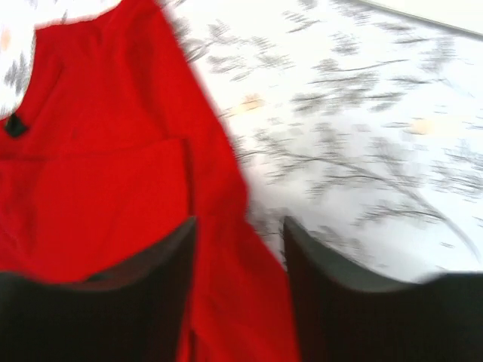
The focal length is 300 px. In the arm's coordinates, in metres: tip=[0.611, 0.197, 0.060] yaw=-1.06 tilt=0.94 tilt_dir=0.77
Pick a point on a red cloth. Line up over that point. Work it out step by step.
Red cloth: pixel (124, 152)
Where the gripper would land: (260, 216)
Gap right in the picture: about -0.100 m
Gap up in the picture: about 0.043 m
Picture right, in the arm's axes = (cos(yaw), sin(yaw)) = (cos(-1.06), sin(-1.06)) = (0.489, -0.872)
Picture up, in the arm's axes = (-sin(yaw), cos(yaw)) = (0.872, 0.489)
Move = gap right * picture right + gap up * picture up = -0.100 * (0.489, -0.872) + 0.043 * (0.872, 0.489) = (-0.011, 0.108) m
New position = tip + move = (0.611, 0.197) + (-0.011, 0.108) = (0.600, 0.305) m
Distance to move = sqrt((-0.011)^2 + 0.108^2) = 0.109 m
Lined up before moving (within 0.02 m)? 0.109 >= 0.02, so no
